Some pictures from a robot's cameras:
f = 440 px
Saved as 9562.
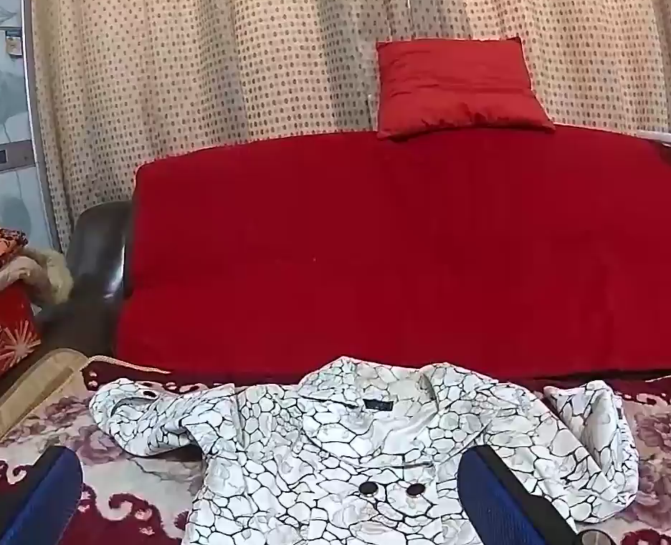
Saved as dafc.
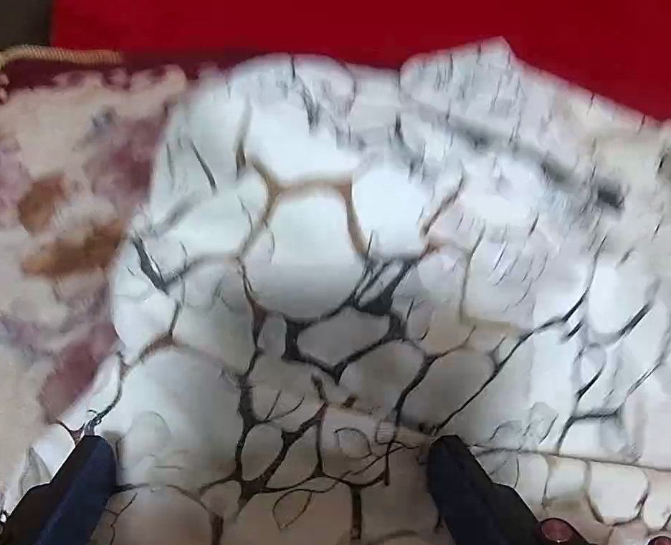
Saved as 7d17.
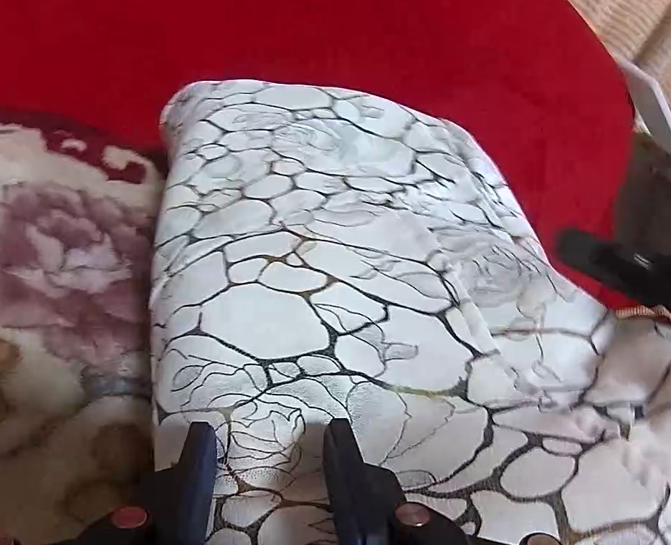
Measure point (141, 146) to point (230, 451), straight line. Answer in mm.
About 319 millimeters
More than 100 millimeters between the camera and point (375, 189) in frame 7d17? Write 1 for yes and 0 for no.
1
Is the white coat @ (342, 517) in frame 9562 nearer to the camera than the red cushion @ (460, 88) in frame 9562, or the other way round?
The white coat
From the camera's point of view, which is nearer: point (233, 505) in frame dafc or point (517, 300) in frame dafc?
Point (233, 505) in frame dafc
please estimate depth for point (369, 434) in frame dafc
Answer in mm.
About 113 millimeters
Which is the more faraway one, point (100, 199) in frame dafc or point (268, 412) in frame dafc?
Point (100, 199) in frame dafc
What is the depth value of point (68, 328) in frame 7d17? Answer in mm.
About 182 millimeters
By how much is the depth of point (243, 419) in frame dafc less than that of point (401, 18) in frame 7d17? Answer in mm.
373 millimeters
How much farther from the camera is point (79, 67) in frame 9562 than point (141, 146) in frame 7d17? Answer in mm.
811 millimeters
